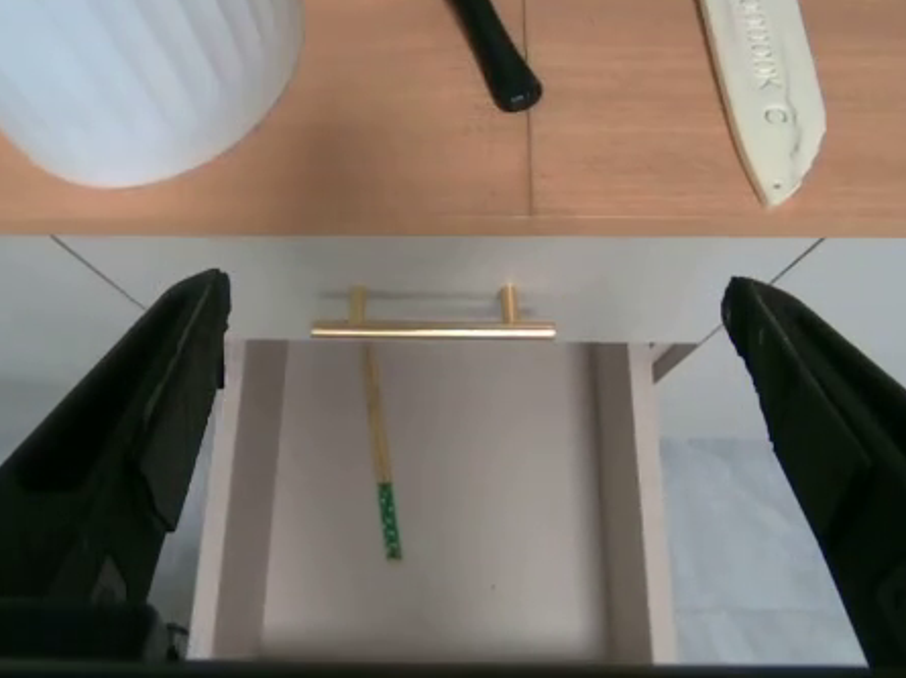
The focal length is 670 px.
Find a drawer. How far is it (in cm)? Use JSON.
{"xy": [528, 579], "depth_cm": 62.4}
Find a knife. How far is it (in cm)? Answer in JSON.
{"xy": [764, 60], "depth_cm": 31.4}
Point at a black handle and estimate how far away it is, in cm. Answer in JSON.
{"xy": [514, 76], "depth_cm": 30.6}
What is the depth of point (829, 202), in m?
0.297
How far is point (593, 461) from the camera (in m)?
0.655
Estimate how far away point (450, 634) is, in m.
0.615
